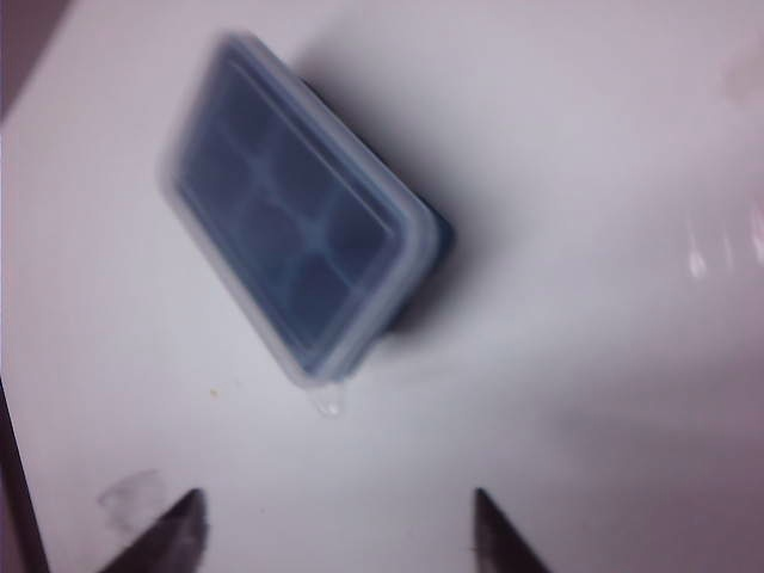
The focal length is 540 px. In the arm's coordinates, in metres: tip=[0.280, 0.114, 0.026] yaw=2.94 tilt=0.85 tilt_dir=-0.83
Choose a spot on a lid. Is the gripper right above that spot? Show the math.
Lid: at (281, 251)
Where the gripper would land: (546, 402)
Error right in the picture ≈ -0.074 m
Error up in the picture ≈ 0.040 m
Picture right, in the arm's axes = (cos(yaw), sin(yaw)) = (cos(2.94), sin(2.94)) = (-0.980, 0.200)
Picture up, in the arm's axes = (-sin(yaw), cos(yaw)) = (-0.200, -0.980)
Move = error right × picture right + error up × picture up = -0.074 × (-0.980, 0.200) + 0.040 × (-0.200, -0.980) = (0.065, -0.054) m
Goal = tip + move = (0.280, 0.114) + (0.065, -0.054) = (0.345, 0.060) m
Length of the move = √(0.065² + (-0.054)²) = 0.085 m
Lined up (within 0.02 m)? 0.085 ≥ 0.02, so no
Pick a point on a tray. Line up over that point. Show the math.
Tray: at (432, 242)
Where the gripper would land: (546, 402)
Error right in the picture ≈ -0.020 m
Error up in the picture ≈ 0.044 m
Picture right, in the arm's axes = (cos(yaw), sin(yaw)) = (cos(2.94), sin(2.94)) = (-0.980, 0.200)
Picture up, in the arm's axes = (-sin(yaw), cos(yaw)) = (-0.200, -0.980)
Move = error right × picture right + error up × picture up = -0.020 × (-0.980, 0.200) + 0.044 × (-0.200, -0.980) = (0.011, -0.047) m
Goal = tip + move = (0.280, 0.114) + (0.011, -0.047) = (0.291, 0.067) m
Length of the move = √(0.011² + (-0.047)²) = 0.048 m
Already lined up (within 0.02 m)? 0.048 ≥ 0.02, so no
